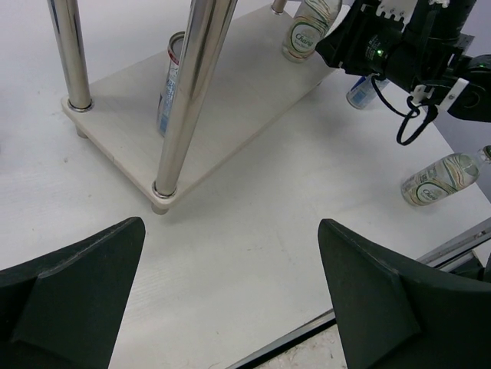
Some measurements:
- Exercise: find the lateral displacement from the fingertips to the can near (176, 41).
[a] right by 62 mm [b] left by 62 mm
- [b]
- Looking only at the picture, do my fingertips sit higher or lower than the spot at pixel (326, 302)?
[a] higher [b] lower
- [a]
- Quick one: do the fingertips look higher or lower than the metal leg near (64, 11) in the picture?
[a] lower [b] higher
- [a]
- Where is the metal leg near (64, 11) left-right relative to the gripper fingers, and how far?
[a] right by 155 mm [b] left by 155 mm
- [b]
